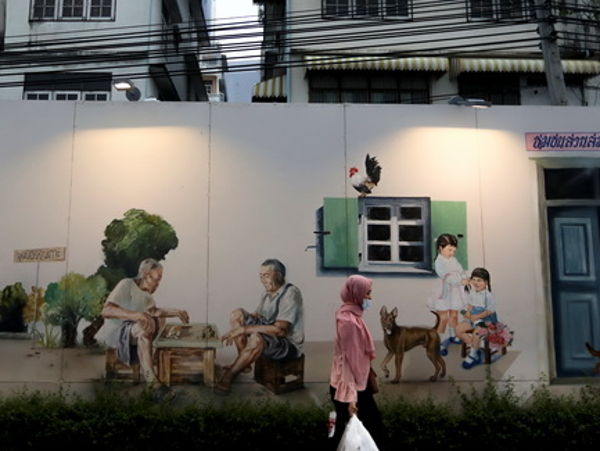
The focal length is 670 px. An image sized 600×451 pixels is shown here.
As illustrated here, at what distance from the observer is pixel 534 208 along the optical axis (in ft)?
26.1

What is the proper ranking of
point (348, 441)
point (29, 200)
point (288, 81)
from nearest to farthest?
point (348, 441) < point (29, 200) < point (288, 81)

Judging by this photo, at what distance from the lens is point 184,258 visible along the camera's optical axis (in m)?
7.52

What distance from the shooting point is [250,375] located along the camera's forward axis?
7.43 metres

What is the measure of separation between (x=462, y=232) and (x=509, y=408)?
2.06 metres

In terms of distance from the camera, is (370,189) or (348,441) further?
(370,189)

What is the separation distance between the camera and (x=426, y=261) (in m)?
7.74

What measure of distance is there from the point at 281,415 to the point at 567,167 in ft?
14.8

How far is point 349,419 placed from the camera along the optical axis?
5.14 m

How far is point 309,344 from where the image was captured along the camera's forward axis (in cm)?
751

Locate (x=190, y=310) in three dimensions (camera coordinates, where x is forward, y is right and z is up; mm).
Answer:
(7454, -1221, -936)

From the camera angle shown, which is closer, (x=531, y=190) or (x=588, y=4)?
(x=531, y=190)

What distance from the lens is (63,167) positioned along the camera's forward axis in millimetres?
7586

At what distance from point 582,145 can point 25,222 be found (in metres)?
6.59

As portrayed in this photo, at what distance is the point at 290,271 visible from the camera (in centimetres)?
758

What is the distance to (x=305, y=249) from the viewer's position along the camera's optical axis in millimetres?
7625

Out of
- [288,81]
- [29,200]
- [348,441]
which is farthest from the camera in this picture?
[288,81]

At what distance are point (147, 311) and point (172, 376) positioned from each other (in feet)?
2.49

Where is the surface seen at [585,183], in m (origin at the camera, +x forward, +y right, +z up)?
(8.08, 3.40, 0.50)

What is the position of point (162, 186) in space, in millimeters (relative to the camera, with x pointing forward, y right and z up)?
(7623, -1580, 448)

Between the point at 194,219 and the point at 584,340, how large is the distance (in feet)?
15.3

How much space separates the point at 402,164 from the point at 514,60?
9.34 metres
